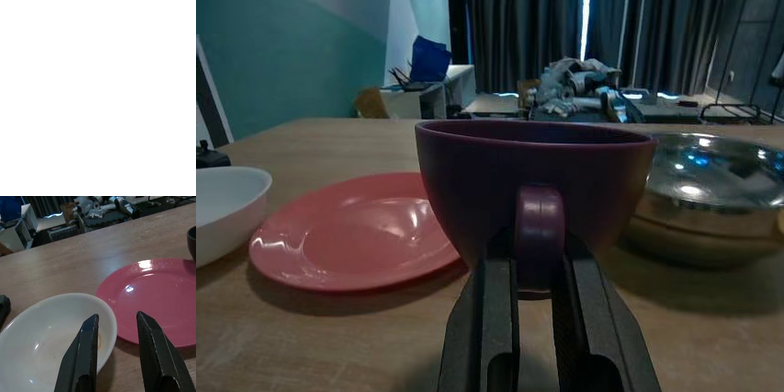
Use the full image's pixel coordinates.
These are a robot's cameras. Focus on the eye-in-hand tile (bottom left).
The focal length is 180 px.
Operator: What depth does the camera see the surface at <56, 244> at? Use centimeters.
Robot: 62.3 cm
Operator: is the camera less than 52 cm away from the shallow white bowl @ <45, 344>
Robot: yes
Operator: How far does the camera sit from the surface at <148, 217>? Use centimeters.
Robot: 62.6 cm
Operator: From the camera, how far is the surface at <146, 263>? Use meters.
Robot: 0.353 m
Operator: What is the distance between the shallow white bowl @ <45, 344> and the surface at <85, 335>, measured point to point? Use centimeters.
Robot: 19.3 cm
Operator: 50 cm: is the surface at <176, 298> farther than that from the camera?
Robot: no
